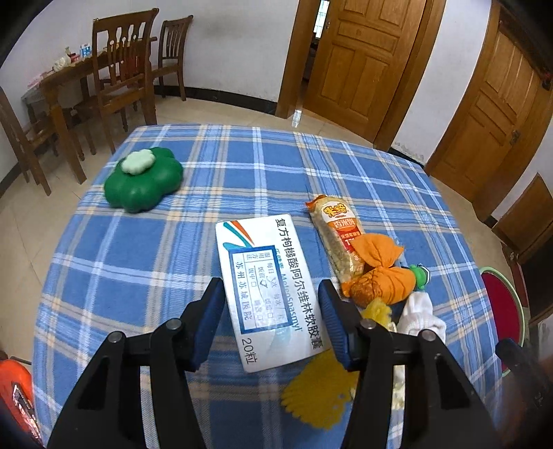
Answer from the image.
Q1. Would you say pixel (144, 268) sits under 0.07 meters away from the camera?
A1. no

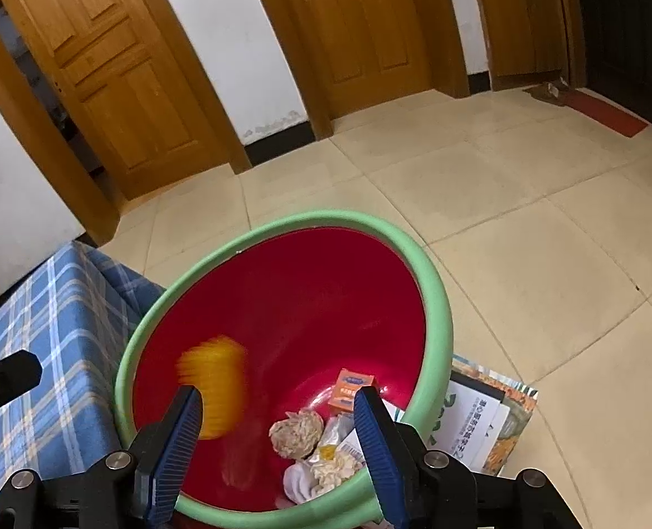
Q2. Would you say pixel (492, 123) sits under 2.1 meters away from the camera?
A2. yes

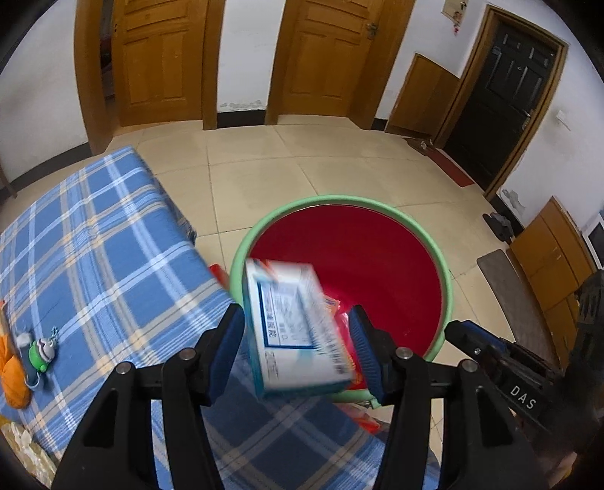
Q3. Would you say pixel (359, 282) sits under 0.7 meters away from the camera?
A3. yes

